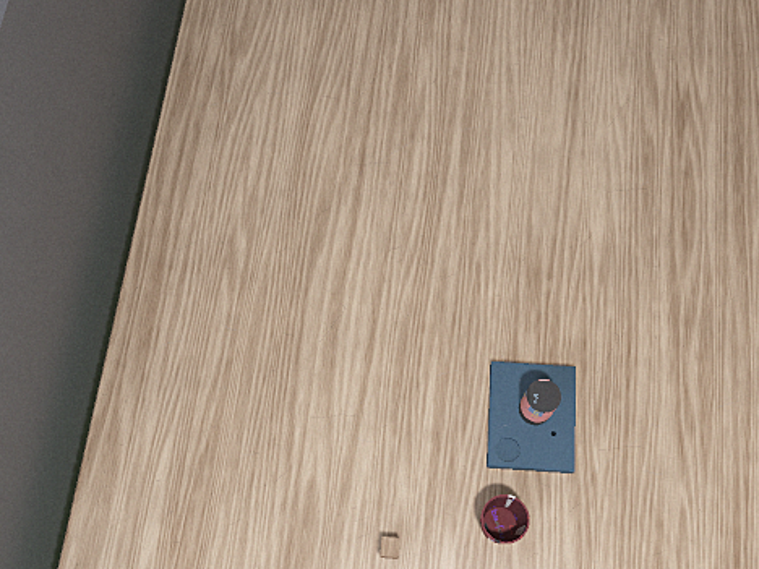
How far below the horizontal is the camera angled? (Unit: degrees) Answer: 69
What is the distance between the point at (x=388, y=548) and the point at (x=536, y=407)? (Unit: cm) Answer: 20.2
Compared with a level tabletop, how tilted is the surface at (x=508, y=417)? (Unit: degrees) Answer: 0
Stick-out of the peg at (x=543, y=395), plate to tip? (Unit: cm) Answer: 5.9
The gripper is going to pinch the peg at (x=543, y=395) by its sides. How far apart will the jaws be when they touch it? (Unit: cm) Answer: 3.5
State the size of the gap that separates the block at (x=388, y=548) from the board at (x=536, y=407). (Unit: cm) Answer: 11.7
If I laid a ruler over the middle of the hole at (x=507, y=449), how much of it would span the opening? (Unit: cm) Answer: 2.6
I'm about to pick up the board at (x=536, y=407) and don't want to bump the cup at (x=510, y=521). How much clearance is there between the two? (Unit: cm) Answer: 3.8
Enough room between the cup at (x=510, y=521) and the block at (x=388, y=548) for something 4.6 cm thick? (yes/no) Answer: yes
